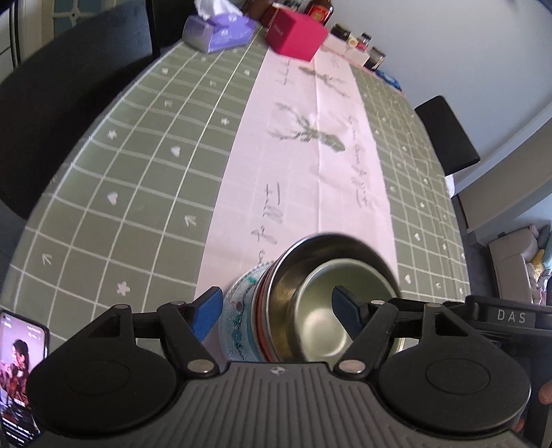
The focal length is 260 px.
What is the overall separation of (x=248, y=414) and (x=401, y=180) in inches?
22.55

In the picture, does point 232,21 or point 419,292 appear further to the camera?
point 232,21

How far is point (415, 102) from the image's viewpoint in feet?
3.29

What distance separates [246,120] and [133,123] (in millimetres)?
185

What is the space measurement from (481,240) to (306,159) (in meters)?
2.69

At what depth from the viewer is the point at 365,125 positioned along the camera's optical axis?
0.57 metres

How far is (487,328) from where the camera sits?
11.1cm

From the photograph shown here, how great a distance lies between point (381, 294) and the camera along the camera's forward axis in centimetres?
19.9

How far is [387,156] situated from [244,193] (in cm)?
38.5

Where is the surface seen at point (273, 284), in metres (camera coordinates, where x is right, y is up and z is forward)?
(-0.003, -0.035, 0.165)

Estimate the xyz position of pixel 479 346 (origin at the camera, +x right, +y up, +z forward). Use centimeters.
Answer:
(6.3, -3.6, 5.5)

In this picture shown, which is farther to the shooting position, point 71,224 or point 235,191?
point 235,191

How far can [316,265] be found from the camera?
190 millimetres

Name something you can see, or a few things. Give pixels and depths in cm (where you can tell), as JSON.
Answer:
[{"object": "pink table runner", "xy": [310, 179], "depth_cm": 39.6}, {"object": "red box", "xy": [296, 36], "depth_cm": 53.8}, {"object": "purple tissue box", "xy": [218, 29], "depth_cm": 42.1}, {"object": "steel bowl", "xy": [289, 272], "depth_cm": 18.0}, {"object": "green checked tablecloth", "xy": [137, 165], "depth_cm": 28.6}, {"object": "phone", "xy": [19, 375]}]

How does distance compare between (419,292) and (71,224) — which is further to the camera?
(419,292)

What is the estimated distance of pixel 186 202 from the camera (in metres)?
0.29

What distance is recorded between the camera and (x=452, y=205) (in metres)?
0.59

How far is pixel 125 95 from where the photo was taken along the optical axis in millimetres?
322
